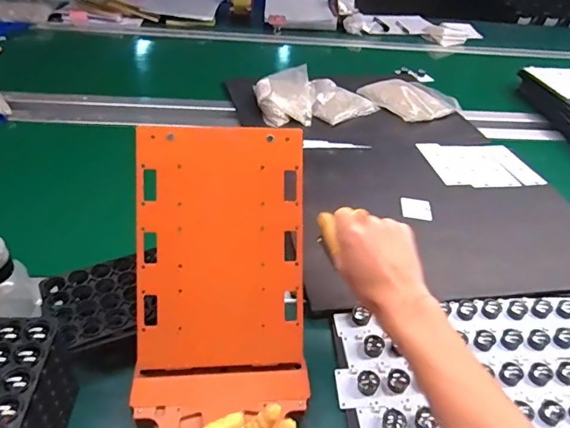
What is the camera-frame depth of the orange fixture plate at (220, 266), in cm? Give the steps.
Edges: (220, 128), (220, 374)
Actual span across the line of sight ≈ 23.7 cm
Span in pixels = 374 - 128 = 246 px
Focal length ≈ 460 px
Depth = focal length × actual span / span in pixels = 460 × 23.7 / 246 = 44.3 cm
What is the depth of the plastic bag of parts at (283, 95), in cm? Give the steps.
Edges: (305, 64), (305, 126)
Actual span across the line of sight ≈ 13.1 cm
Span in pixels = 126 - 64 = 62 px
Depth = focal length × actual span / span in pixels = 460 × 13.1 / 62 = 97.2 cm
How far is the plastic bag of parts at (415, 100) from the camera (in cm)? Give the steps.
Edges: (356, 90), (460, 109)
Actual span across the line of sight ≈ 23.4 cm
Span in pixels = √((460 - 356)² + (109 - 90)²) = 106 px
Depth = focal length × actual span / span in pixels = 460 × 23.4 / 106 = 101.5 cm
